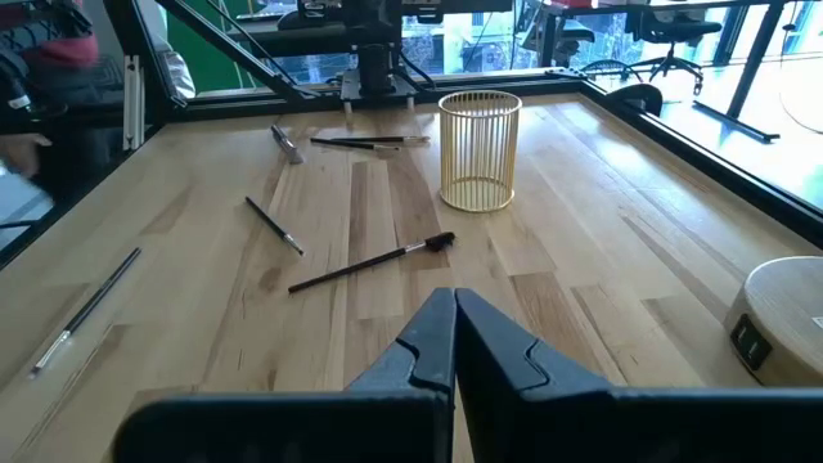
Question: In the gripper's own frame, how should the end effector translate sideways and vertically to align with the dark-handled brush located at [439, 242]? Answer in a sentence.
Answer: The alignment correction needed for the dark-handled brush located at [439, 242] in the gripper's own frame is 0.8 cm right and 8.3 cm down.

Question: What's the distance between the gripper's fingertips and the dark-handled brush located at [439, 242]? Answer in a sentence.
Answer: The distance from the fingertips to the dark-handled brush located at [439, 242] is 26.5 cm.

